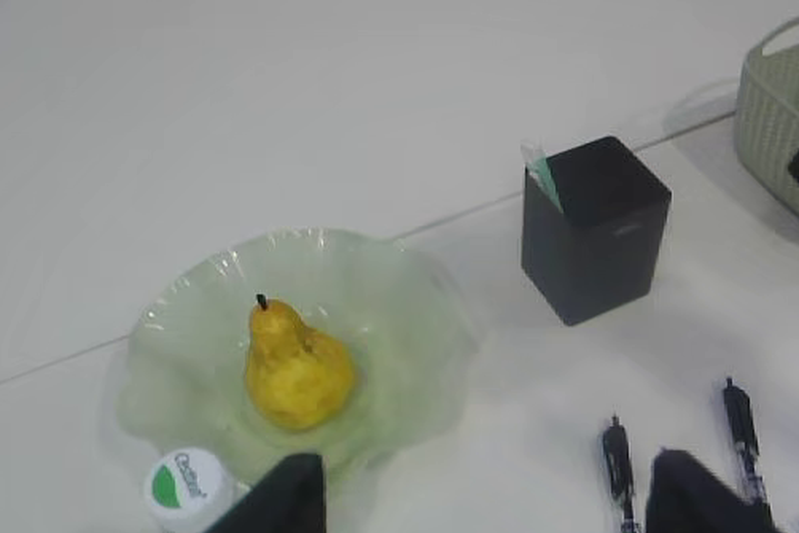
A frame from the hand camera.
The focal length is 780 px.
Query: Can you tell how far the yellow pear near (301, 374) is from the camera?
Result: By my estimate, the yellow pear near (301, 374) is 48.6 centimeters from the camera.
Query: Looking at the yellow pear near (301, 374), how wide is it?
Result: The yellow pear near (301, 374) is approximately 7.1 centimeters in width.
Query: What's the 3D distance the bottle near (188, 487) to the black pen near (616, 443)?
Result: As the crow flies, the bottle near (188, 487) to the black pen near (616, 443) is 28.4 centimeters.
